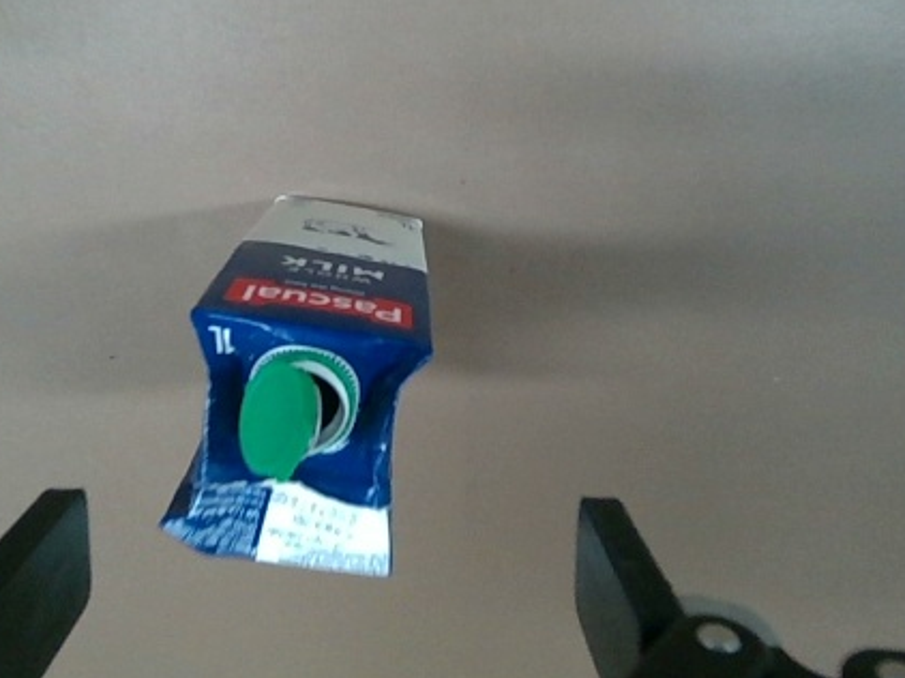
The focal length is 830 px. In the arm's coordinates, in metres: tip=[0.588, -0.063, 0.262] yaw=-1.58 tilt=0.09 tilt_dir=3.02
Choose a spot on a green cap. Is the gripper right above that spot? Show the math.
Green cap: pixel (282, 410)
Spot straight below the gripper: (352, 400)
Error right in the picture ≈ -0.019 m
Error up in the picture ≈ 0.002 m
Picture right, in the arm's axes = (cos(yaw), sin(yaw)) = (cos(-1.58), sin(-1.58)) = (-0.009, -1.000)
Picture up, in the arm's axes = (-sin(yaw), cos(yaw)) = (1.000, -0.009)
Move = error right × picture right + error up × picture up = -0.019 × (-0.009, -1.000) + 0.002 × (1.000, -0.009) = (0.002, 0.019) m
Goal = tip + move = (0.588, -0.063) + (0.002, 0.019) = (0.590, -0.044) m
Distance to move = √(0.002² + 0.019²) = 0.019 m
Lined up (within 0.02 m)? 0.019 < 0.02, so yes
